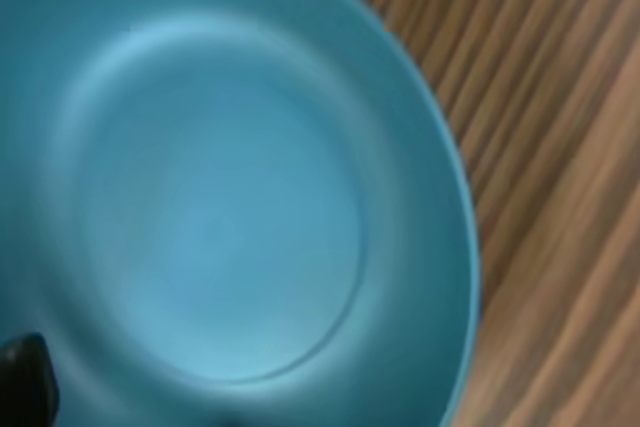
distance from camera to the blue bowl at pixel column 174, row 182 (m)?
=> ~0.235 m.
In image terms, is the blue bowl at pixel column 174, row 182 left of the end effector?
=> Yes.
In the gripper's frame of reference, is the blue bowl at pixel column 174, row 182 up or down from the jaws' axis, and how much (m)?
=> Down by 0.044 m.
